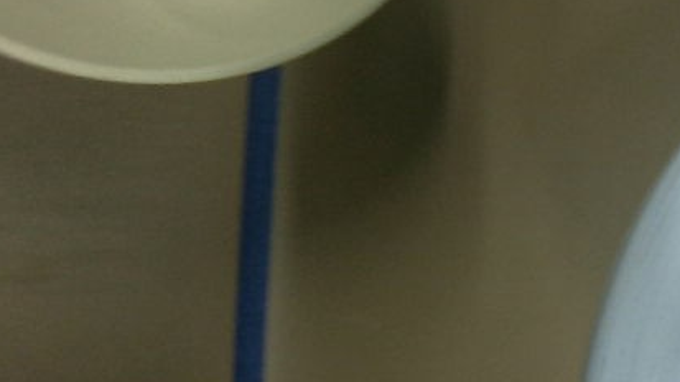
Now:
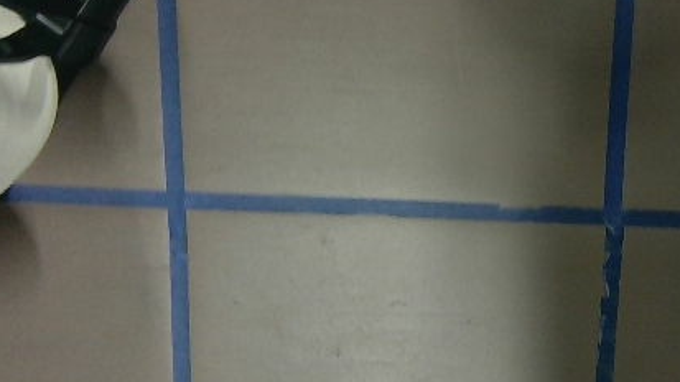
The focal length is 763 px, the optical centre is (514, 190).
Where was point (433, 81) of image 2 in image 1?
out of view
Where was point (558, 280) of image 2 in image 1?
out of view
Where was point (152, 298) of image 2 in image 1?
out of view
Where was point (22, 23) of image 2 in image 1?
out of view
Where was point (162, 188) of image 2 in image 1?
out of view
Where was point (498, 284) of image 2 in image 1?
out of view
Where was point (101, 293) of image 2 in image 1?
out of view
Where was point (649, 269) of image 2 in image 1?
out of view
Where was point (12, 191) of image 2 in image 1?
out of view
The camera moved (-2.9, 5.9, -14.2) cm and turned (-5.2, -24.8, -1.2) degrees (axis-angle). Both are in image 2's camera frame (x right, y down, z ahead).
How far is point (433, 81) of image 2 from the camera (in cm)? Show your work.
Same point in image 1: out of view, so can't triangulate
Depth ~ 40.7 cm
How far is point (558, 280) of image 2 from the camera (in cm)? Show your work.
Same point in image 1: out of view, so can't triangulate
Depth ~ 42.7 cm
